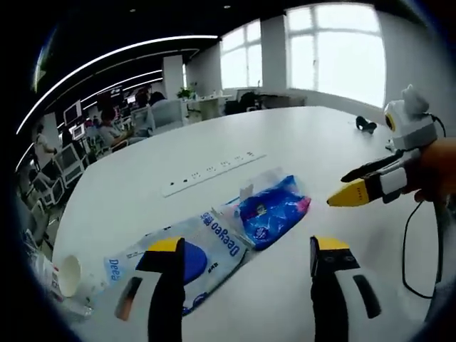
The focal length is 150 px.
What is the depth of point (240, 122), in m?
0.765
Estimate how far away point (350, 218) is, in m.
0.217
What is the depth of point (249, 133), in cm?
60.1
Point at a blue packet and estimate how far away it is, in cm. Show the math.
Position in the image: (269, 213)
Endpoints: (263, 190), (286, 231)
Span in pixels = √((286 − 263)² + (231 − 190)²) = 47 px
Physical span ≈ 7.3 cm
Distance = focal length × physical span / span in pixels = 150 × 7.3 / 47 = 23.3 cm
